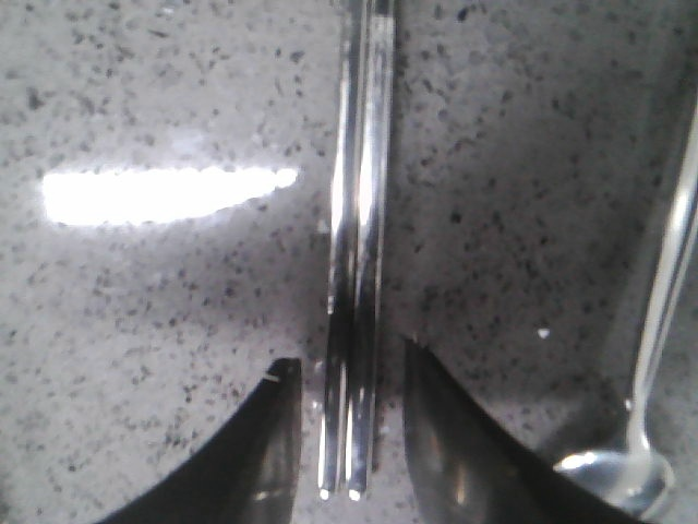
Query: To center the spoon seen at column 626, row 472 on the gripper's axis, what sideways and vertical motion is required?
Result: right: 6.9 cm, then down: 3.1 cm
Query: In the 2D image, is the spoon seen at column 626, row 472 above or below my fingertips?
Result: below
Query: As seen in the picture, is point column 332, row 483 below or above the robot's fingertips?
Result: below
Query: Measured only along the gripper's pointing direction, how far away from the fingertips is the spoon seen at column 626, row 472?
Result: 1.2 cm
